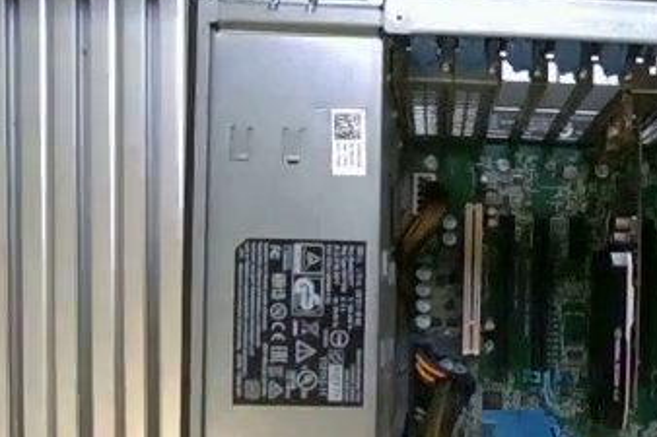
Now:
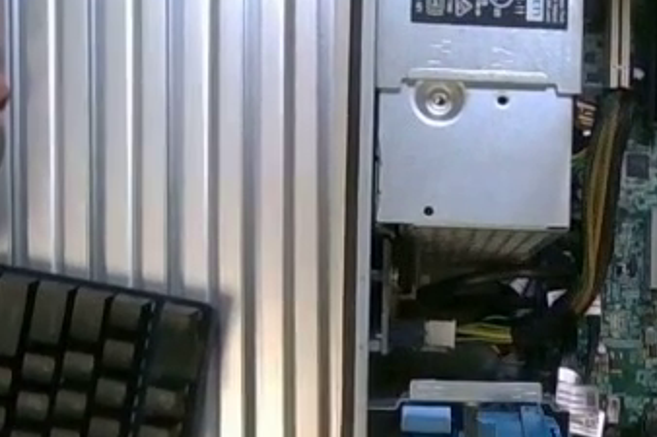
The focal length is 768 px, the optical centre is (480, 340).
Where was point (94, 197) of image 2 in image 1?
[13, 424]
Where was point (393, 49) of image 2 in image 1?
[217, 429]
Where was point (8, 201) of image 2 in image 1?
out of view
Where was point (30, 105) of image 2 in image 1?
out of view
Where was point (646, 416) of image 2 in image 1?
out of view
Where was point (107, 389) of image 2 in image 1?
out of view
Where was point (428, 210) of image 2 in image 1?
out of view
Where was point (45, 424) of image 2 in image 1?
out of view
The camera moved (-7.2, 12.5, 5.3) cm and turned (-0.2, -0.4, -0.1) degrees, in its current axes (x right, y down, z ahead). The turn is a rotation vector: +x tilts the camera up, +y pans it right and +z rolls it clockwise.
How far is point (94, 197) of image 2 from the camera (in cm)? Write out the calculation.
Match in image 1: (13, 424)
Lens distortion: small
With the camera's turn undone = (13, 424) rotated by (0.2, 0.4, 0.1) degrees = (20, 420)
Shift in y = 420 - 197 = 223 px
Pixels from centre = 420 - 340 = 80 px
Depth = (focal length * move down - pixels from centre * move ahead) / shift = (768 * 12.5 - 80 * 5.3) / 223 = (9600 - 424) / 223 = 9176 / 223 = 41.1 cm
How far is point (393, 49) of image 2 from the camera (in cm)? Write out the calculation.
Match in image 1: (217, 429)
Lens distortion: small
With the camera's turn undone = (217, 429) rotated by (0.2, 0.4, 0.1) degrees = (223, 426)
Shift in y = 426 - 49 = 377 px
Pixels from centre = 426 - 340 = 86 px
Depth = (focal length * move down - pixels from centre * move ahead) / shift = (768 * 12.5 - 86 * 5.3) / 377 = (9600 - 455.8) / 377 = 9144.2 / 377 = 24.3 cm
